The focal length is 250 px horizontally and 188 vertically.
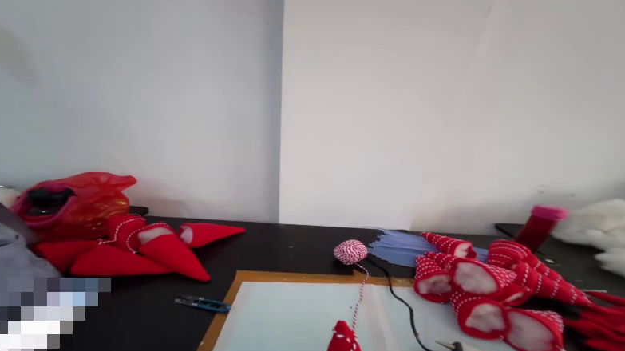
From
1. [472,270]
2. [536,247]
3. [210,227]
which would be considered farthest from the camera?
[536,247]

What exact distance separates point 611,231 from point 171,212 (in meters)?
1.407

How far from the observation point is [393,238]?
2.251 ft

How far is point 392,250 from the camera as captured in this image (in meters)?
0.630

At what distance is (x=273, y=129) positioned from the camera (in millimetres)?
663

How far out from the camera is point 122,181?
29.01 inches

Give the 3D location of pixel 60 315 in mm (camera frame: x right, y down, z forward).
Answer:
(-398, 296, 389)

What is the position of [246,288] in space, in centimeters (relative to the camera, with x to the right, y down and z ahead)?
(-13.0, 29.5, 46.8)

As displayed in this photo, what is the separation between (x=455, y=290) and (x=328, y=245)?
0.342 m

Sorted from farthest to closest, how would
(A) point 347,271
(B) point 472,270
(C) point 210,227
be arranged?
(C) point 210,227, (A) point 347,271, (B) point 472,270

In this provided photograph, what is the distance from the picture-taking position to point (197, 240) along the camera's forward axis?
581mm

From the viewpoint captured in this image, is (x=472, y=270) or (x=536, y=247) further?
(x=536, y=247)

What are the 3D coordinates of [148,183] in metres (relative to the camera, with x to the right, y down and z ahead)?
(-0.500, 0.038, 0.808)

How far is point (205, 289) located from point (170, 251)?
5.53 inches

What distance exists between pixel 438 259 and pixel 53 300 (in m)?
0.716

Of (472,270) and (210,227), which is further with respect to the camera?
(210,227)

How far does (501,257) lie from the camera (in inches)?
21.54

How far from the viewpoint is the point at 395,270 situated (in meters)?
0.542

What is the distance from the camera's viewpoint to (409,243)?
2.152 feet

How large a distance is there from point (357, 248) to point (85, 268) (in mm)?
523

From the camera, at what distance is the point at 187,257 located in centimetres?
52.4

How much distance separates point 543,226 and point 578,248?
11.14 inches
